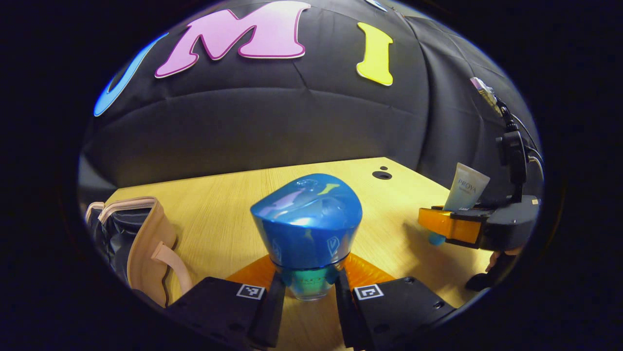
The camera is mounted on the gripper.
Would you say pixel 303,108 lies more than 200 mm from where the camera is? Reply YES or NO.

YES

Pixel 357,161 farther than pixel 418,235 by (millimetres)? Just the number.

285

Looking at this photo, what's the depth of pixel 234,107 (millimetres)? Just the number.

281

